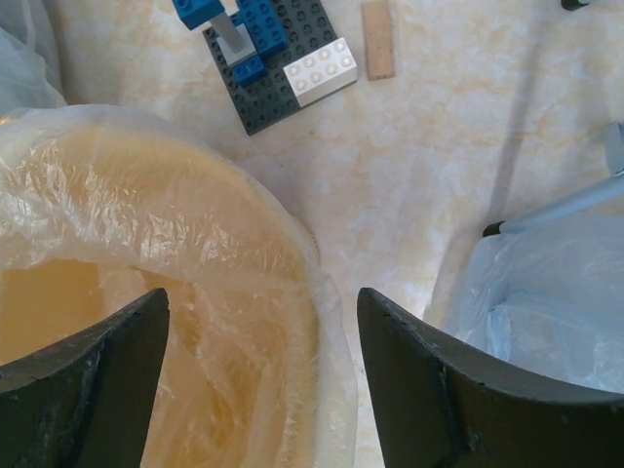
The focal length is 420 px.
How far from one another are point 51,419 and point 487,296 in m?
0.383

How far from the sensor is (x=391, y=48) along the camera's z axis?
0.432m

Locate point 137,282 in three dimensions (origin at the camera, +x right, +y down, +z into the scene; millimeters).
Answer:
(-143, 40, 333)

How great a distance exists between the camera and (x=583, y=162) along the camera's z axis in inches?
16.95

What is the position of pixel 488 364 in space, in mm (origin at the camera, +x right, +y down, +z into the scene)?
(35, 26, 87)

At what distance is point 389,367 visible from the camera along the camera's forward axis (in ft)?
0.363

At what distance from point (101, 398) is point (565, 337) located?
336 mm

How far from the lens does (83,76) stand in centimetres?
48.1

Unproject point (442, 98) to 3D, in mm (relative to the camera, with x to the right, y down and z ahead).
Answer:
(131, -137, 442)

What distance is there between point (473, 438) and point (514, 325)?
36.2 centimetres

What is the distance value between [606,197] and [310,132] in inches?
10.51

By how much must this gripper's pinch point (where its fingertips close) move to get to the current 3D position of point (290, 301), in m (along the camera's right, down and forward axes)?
(0.009, 0.004, 0.009)

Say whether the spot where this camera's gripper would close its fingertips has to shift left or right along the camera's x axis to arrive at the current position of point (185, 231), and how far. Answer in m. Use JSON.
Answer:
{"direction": "left", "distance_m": 0.028}

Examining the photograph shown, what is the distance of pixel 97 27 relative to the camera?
1.569ft

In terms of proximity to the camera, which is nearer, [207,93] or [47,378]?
[47,378]

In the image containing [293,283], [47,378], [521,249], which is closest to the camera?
[47,378]

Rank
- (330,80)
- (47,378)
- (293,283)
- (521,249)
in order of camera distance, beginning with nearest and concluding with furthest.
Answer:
1. (47,378)
2. (293,283)
3. (521,249)
4. (330,80)

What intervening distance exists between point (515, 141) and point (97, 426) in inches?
17.73

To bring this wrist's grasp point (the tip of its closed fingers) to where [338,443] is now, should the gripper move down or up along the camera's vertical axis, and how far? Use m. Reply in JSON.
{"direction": "down", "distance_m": 0.058}

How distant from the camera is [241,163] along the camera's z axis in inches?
18.27

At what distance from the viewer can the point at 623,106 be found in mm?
426

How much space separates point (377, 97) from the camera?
0.448 meters

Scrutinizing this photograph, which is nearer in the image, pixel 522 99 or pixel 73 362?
pixel 73 362

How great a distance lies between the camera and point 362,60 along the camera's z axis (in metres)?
0.448

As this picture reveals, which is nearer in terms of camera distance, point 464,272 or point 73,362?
point 73,362

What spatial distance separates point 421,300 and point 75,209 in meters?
0.370

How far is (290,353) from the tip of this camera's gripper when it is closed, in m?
0.028
